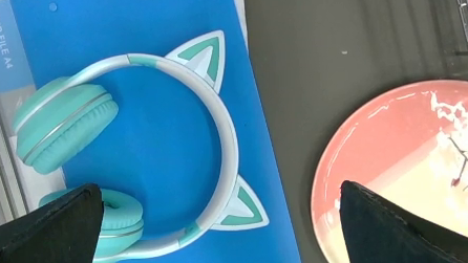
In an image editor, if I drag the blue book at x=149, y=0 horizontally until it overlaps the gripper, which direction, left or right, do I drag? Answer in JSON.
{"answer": "right"}

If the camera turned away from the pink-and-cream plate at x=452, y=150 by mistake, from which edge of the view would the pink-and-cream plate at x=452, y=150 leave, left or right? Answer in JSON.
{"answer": "right"}

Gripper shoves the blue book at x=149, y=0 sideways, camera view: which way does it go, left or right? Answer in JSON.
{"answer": "left"}

